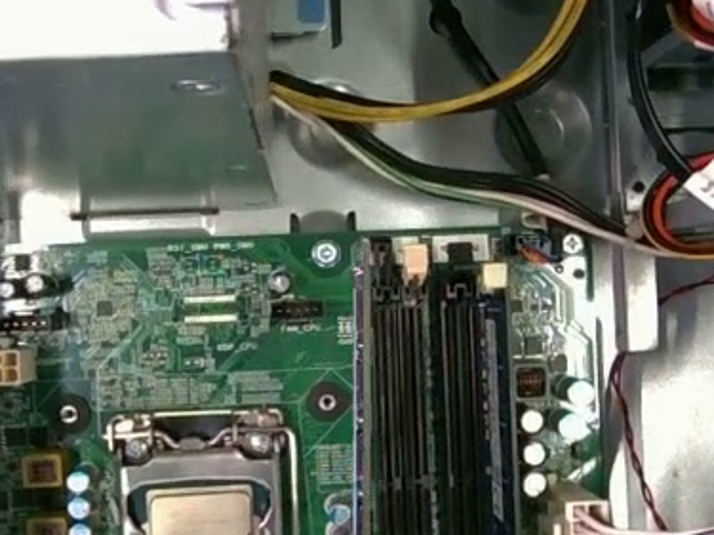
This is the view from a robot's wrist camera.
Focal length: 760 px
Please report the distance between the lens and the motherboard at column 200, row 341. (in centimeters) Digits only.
21.9

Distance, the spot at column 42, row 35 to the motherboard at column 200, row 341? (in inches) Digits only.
5.8

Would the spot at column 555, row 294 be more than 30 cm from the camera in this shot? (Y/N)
N

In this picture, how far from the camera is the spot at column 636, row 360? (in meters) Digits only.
0.242

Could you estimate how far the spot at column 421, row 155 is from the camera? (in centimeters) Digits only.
23.6

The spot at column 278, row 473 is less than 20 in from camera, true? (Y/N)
Y

